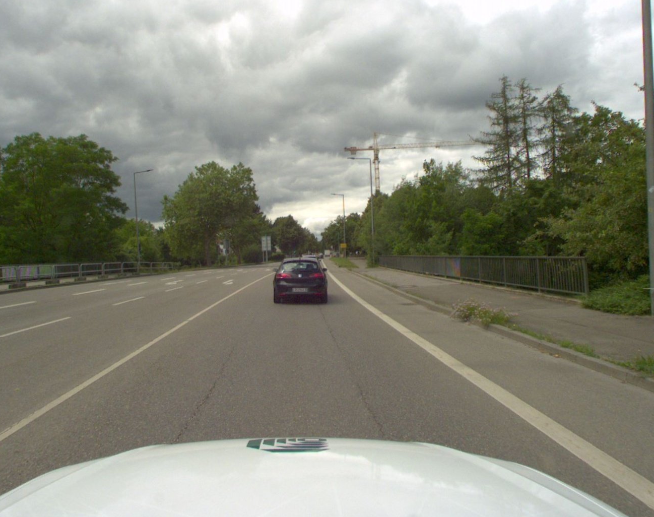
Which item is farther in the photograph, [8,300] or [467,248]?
[467,248]

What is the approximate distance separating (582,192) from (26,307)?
16.9 meters

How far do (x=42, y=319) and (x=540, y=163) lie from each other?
133 ft

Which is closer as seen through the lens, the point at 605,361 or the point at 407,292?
the point at 605,361

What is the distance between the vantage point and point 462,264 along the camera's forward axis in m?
20.6

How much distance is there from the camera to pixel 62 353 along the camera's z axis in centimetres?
755

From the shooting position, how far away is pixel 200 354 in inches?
289

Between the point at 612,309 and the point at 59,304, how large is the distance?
594 inches

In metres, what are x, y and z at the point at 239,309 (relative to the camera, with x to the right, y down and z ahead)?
(-2.55, 1.42, 13.72)

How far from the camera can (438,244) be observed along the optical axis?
34598 millimetres

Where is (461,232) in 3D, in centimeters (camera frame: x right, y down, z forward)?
(1021, -204, 3915)

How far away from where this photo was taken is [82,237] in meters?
39.3

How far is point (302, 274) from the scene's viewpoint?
1470cm

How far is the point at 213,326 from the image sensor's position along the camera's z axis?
34.4ft

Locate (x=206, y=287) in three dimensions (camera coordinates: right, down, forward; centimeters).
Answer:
(-578, 138, 2271)

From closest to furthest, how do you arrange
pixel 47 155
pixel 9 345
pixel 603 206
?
pixel 9 345
pixel 603 206
pixel 47 155

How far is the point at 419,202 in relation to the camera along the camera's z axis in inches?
1556

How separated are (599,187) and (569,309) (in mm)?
5634

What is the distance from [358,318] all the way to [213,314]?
3.71 m

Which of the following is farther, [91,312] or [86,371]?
[91,312]

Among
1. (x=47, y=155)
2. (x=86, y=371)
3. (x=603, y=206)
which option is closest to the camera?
(x=86, y=371)

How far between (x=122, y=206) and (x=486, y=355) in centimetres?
4055

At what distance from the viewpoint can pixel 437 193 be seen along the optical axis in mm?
39623
